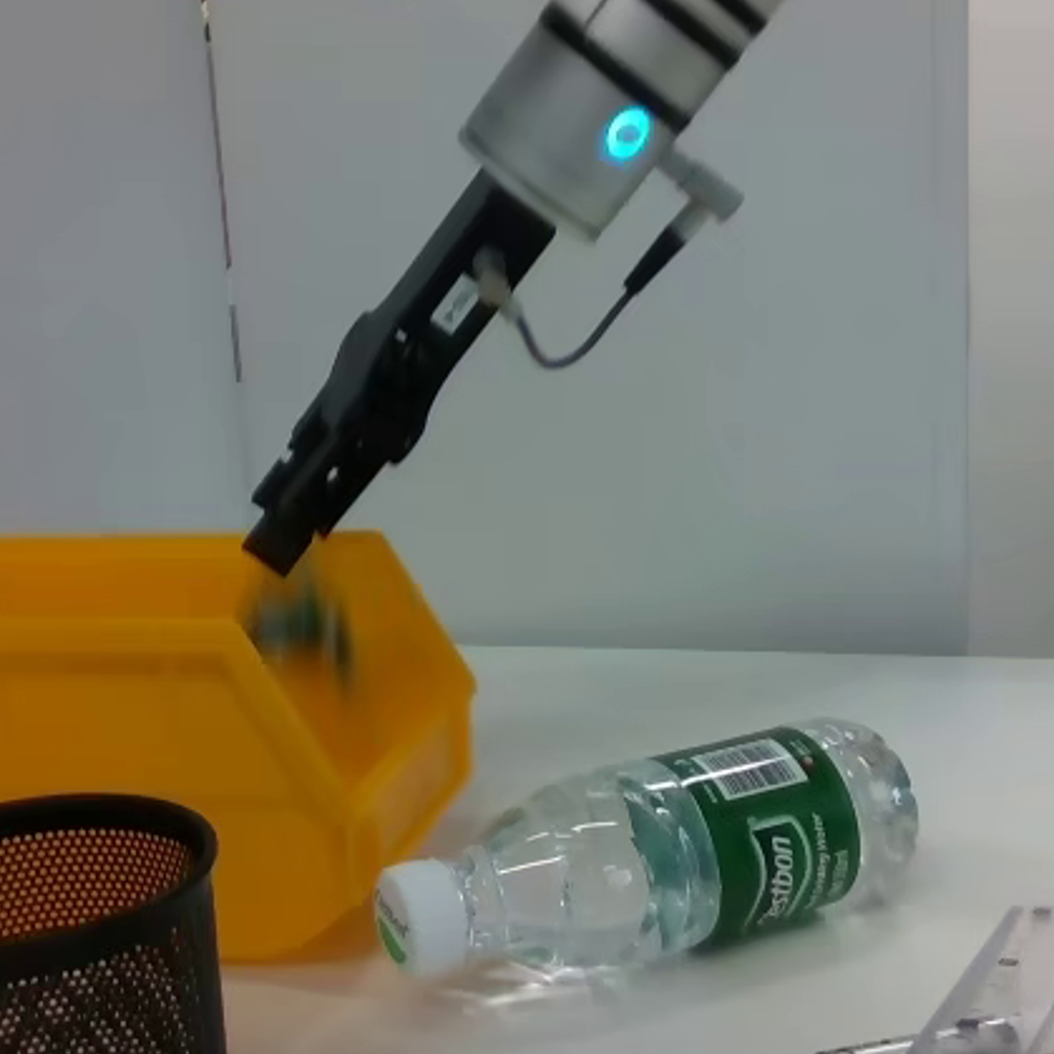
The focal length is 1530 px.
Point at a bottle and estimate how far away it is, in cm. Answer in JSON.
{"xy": [677, 843], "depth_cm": 46.1}
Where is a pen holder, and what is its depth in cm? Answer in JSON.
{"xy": [18, 997], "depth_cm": 29.9}
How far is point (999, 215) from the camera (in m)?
2.231
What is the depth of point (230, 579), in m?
0.602
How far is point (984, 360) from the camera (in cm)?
228.9
